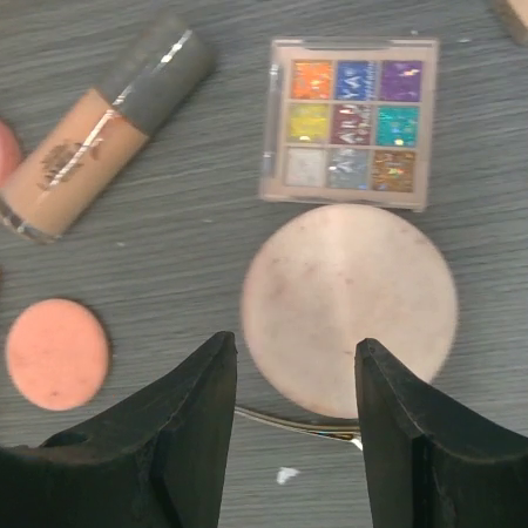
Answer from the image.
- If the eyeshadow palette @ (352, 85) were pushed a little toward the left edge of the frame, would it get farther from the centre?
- no
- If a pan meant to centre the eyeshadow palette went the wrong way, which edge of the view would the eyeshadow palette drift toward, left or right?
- right
